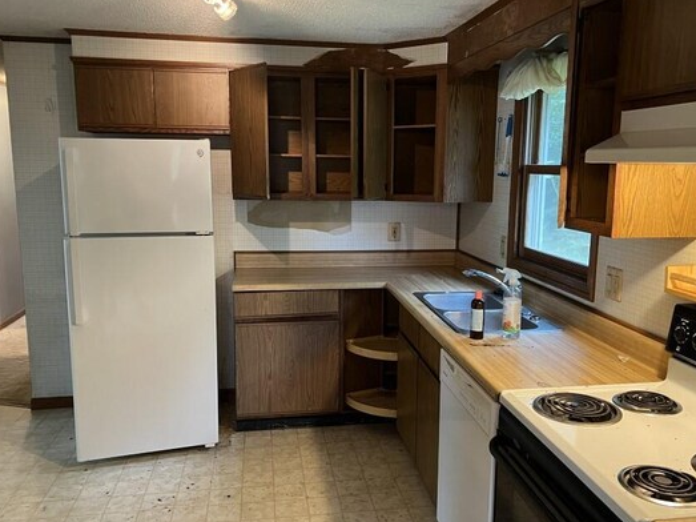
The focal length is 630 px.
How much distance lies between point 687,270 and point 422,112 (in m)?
2.24

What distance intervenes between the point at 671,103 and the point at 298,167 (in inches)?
103

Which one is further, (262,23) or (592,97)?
(262,23)

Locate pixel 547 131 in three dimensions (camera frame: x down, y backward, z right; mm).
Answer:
(-616, -2985, 950)

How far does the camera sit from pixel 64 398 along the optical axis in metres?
3.99

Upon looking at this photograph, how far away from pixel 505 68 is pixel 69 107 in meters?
2.51

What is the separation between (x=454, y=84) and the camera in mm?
3449

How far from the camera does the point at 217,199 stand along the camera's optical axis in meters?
3.91

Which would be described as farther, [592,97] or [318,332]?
[318,332]

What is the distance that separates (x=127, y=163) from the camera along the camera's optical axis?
3071 mm

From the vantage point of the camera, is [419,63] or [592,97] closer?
[592,97]

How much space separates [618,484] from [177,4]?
9.06 feet

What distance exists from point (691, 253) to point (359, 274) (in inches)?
84.1

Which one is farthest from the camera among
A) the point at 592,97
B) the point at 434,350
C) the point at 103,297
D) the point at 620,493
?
the point at 103,297

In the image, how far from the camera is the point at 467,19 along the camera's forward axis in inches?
125

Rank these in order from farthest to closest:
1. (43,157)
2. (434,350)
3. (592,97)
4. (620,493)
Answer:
(43,157) > (434,350) > (592,97) > (620,493)

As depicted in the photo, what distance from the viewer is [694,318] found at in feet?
5.83

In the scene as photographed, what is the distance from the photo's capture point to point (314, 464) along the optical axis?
3236mm

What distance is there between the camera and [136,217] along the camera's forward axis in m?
3.12

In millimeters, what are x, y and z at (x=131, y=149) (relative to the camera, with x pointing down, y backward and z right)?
(-532, -3071, -1041)

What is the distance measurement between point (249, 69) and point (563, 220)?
214 cm

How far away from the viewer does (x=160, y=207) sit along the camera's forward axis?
10.3ft

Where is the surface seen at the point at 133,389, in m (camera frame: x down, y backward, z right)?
(0.66, -3.24, -1.10)
